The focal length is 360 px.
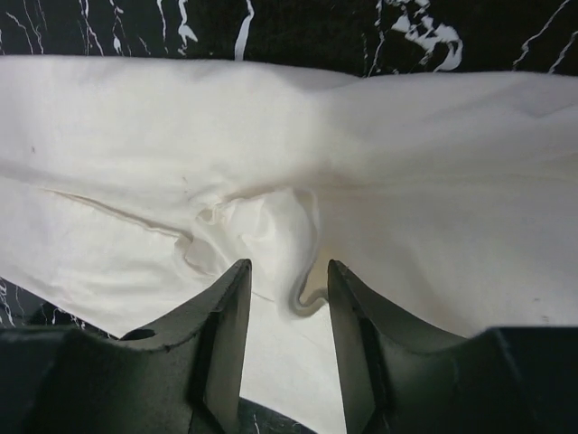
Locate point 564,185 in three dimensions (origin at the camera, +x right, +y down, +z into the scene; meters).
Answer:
(0.107, -0.014, 0.138)

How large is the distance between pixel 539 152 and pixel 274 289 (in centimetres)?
13.1

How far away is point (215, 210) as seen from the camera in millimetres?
211

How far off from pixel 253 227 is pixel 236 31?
101 mm

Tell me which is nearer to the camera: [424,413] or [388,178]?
[424,413]

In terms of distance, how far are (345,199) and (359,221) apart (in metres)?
0.013

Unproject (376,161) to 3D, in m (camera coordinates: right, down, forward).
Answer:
(0.035, -0.025, 0.147)

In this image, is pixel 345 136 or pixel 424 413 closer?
pixel 424 413

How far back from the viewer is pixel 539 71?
13.0 cm

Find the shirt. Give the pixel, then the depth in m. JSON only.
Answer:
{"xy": [406, 163], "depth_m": 0.145}

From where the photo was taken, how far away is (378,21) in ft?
0.485

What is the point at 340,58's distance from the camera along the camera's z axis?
0.160 metres

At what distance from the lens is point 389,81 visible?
0.134 meters

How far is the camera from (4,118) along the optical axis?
29.5 cm

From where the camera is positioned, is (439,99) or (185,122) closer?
(439,99)

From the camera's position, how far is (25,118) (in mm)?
281

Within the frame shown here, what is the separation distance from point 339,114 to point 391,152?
2.6 centimetres

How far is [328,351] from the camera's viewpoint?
0.217m
